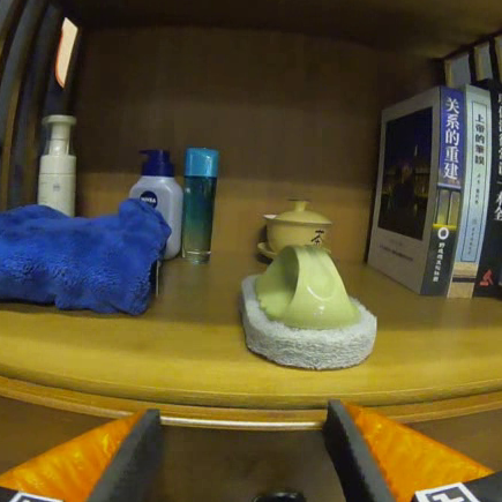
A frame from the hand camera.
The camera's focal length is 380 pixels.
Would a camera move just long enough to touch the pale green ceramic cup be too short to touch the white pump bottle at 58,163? yes
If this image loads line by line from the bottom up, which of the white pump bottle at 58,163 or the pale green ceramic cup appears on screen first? the pale green ceramic cup
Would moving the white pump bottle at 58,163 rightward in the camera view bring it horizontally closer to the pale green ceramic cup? yes
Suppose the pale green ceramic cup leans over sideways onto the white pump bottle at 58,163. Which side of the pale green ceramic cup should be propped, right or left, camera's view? left
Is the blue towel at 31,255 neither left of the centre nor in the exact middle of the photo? no
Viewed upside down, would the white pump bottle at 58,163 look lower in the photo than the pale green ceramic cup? yes
